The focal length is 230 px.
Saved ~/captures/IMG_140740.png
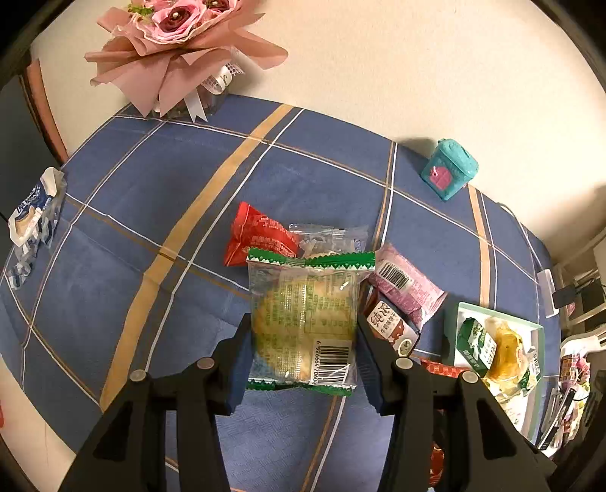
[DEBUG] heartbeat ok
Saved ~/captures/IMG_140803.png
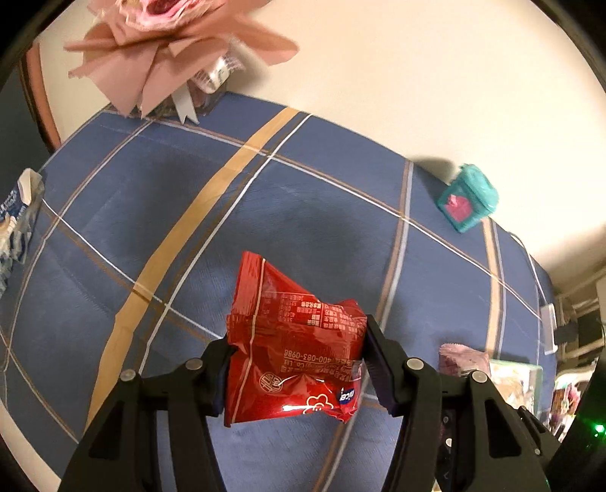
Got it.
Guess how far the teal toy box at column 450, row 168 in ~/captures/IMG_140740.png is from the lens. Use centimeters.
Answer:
Around 30 cm
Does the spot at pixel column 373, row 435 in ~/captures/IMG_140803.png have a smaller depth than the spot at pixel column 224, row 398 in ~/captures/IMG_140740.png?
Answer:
Nope
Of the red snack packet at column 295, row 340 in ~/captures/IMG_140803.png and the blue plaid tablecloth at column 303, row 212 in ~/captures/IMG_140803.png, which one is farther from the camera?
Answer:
The blue plaid tablecloth
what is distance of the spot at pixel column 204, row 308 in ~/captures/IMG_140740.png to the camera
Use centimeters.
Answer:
Around 22 cm
